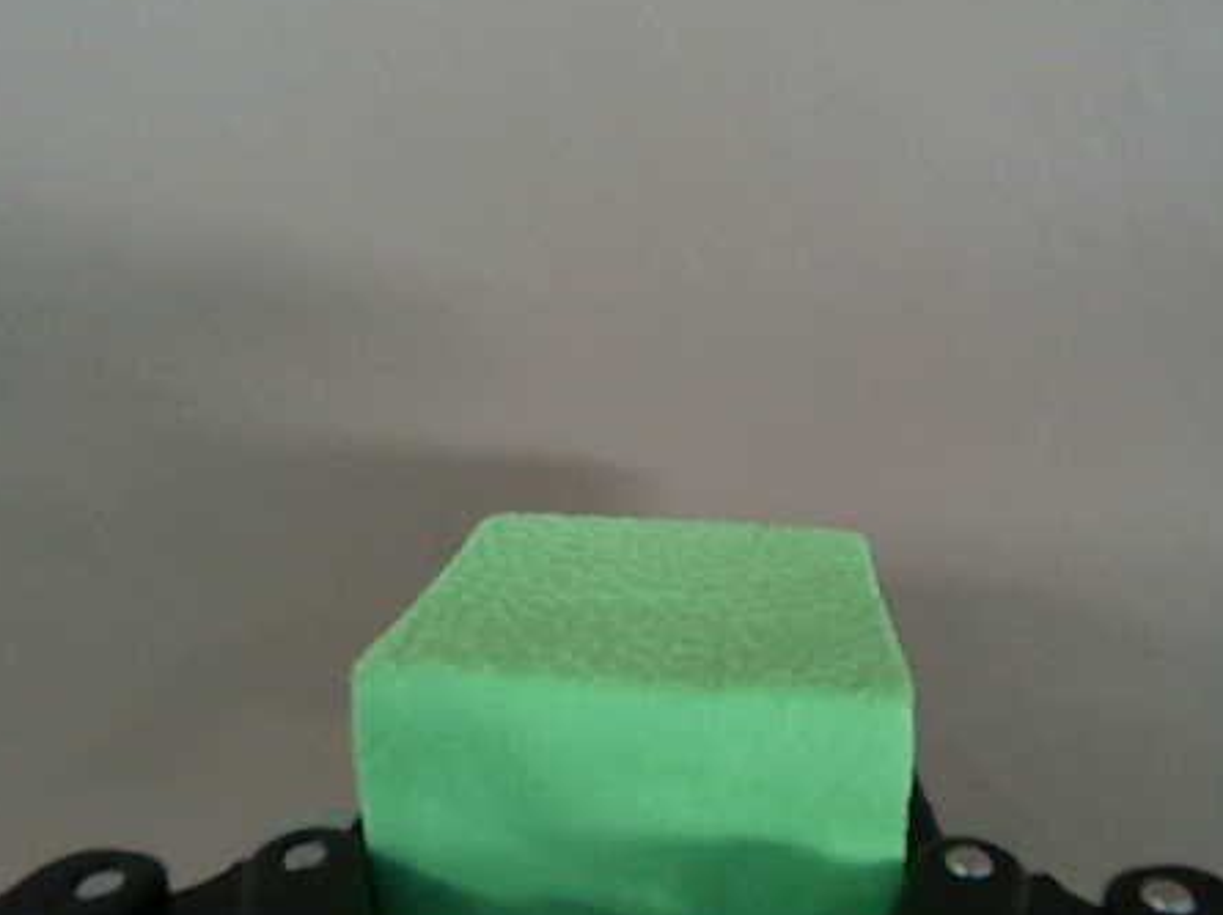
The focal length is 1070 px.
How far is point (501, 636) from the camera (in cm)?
11.7
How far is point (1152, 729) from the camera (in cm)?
28.2
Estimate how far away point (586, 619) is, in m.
0.123
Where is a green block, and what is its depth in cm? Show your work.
Pixel: (636, 729)
Opposite edges: (358, 776), (911, 776)
Size in the image = 911 - 358 = 553 px
Real size ≈ 5.7 cm
Distance from the camera = focal length * real size / size in the image = 1070 * 5.7 / 553 = 11.0 cm
